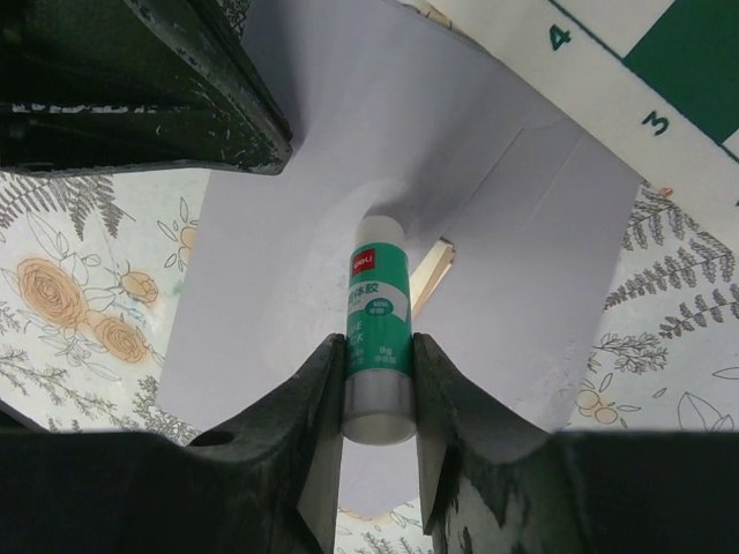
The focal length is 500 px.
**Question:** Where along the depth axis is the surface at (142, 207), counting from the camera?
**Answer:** It's roughly 20.9 centimetres from the lens.

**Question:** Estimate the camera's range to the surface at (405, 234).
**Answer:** 17.9 centimetres.

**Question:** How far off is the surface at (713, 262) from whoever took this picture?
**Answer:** Close to 15.3 centimetres.

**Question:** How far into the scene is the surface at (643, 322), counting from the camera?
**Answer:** It's 16.9 centimetres away.

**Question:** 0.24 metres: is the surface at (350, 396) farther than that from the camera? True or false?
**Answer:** false

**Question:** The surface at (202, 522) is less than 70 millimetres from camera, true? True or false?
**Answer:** true

